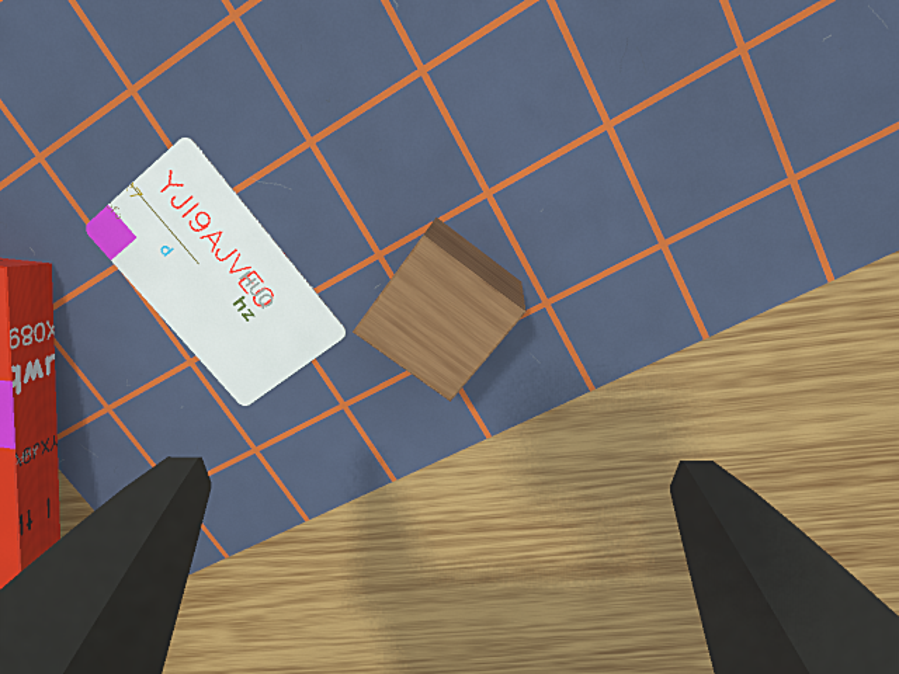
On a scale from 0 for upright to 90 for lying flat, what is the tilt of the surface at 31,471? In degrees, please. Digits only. 0
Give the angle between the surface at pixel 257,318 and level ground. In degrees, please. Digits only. 0
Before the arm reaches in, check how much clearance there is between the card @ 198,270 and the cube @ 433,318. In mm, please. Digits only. 16
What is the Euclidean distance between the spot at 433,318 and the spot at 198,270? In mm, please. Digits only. 96
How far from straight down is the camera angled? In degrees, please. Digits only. 20
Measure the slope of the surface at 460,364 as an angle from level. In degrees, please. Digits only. 0
